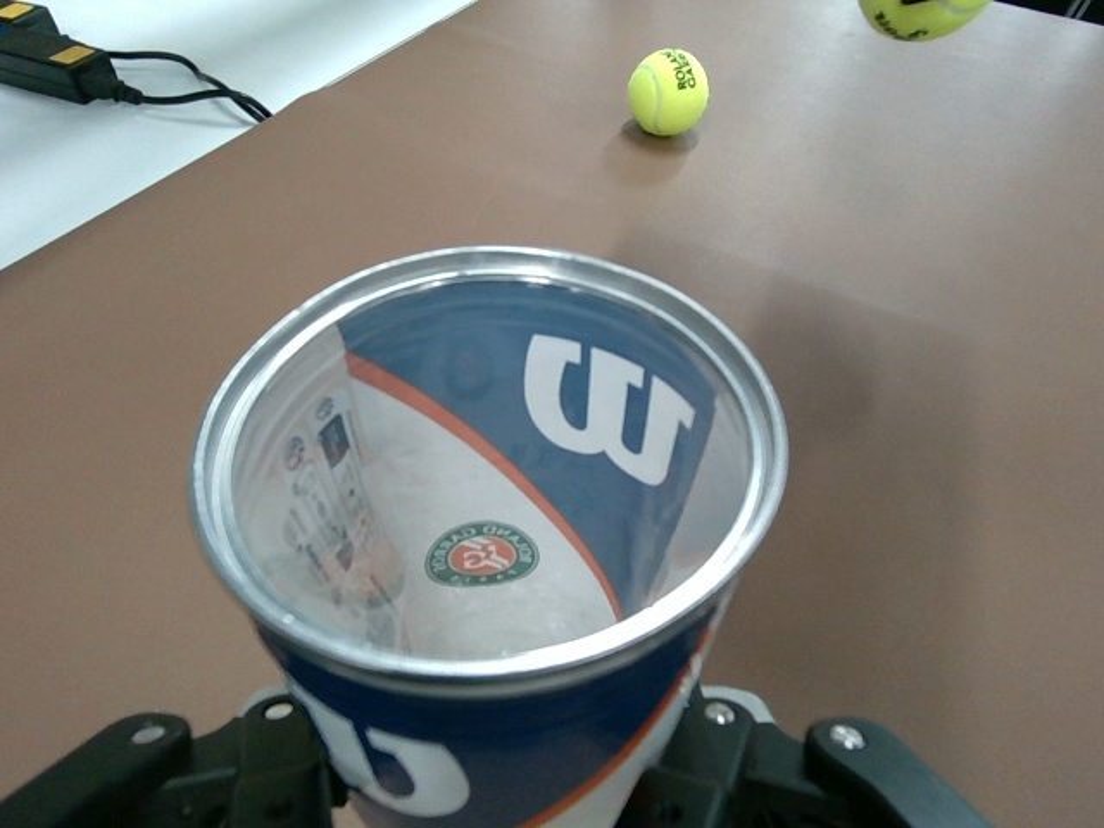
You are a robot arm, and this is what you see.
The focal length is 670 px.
the tennis ball @ column 668, row 85 width estimate ... 6.6 cm.
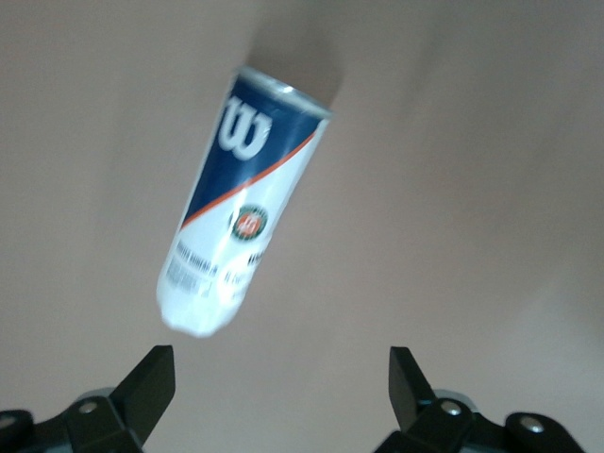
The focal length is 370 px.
the can width estimate ... 6.6 cm.
